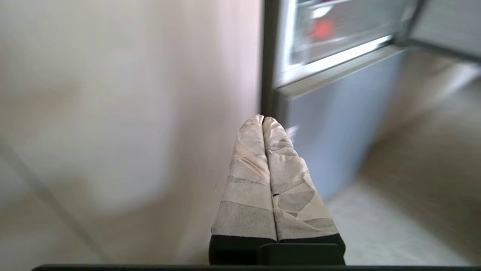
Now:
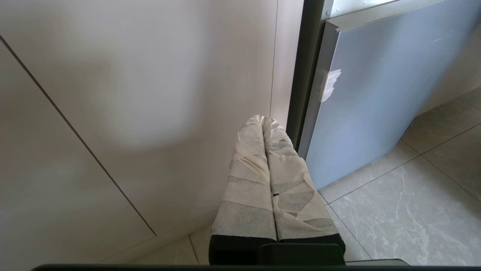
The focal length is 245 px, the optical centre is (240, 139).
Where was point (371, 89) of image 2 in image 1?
[325, 135]
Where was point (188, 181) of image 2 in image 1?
[168, 233]
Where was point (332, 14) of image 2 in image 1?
[281, 83]
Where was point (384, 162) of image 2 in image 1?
[348, 190]
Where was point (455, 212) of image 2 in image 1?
[412, 232]
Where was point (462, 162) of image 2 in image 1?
[413, 183]
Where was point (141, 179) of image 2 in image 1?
[123, 239]
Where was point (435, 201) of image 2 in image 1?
[394, 223]
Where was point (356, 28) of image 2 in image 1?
[303, 95]
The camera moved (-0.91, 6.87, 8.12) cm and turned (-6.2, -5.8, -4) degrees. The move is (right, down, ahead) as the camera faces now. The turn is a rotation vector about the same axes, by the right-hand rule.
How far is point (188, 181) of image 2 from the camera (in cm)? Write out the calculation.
Match in image 1: (168, 233)
Lens distortion: small
Corrected for the turn = (168, 233) rotated by (6.2, 5.8, 4) degrees = (191, 198)
Shift in y = 198 - 181 = 17 px
Pixels from centre = 198 - 139 = 59 px
Depth = (focal length * move down - pixels from centre * move ahead) / shift = (245 * 6.87 - 59 * 8.12) / 17 = (1683.15 - 479.08) / 17 = 1204.07 / 17 = 70.8 cm
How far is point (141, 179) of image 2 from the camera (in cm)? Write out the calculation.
Match in image 1: (123, 239)
Lens distortion: small
Corrected for the turn = (123, 239) rotated by (6.2, 5.8, 4) degrees = (150, 199)
Shift in y = 199 - 179 = 20 px
Pixels from centre = 199 - 139 = 60 px
Depth = (focal length * move down - pixels from centre * move ahead) / shift = (245 * 6.87 - 60 * 8.12) / 20 = (1683.15 - 487.2) / 20 = 1195.95 / 20 = 59.8 cm
